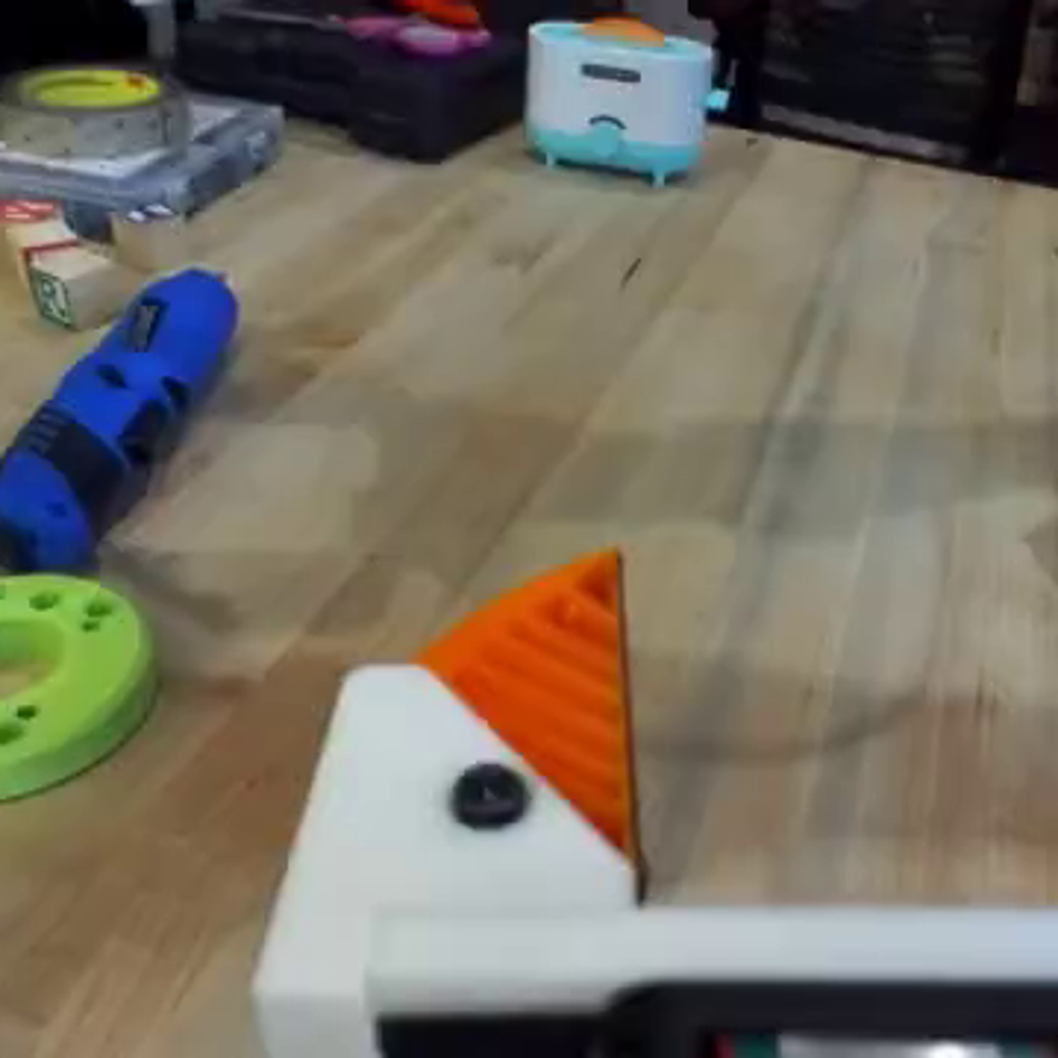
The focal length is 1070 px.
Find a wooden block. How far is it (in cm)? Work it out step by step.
Position in the image: (83, 283)
Edge pixels: (80, 248), (80, 327)
Span in the image = 327 − 248 = 79 px
Actual span ≈ 4.0 cm
Depth = focal length × actual span ÷ span in the image = 1070 × 4.0 ÷ 79 = 54.2 cm
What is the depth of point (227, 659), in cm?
37.7
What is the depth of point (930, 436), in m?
0.552
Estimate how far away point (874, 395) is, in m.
0.581
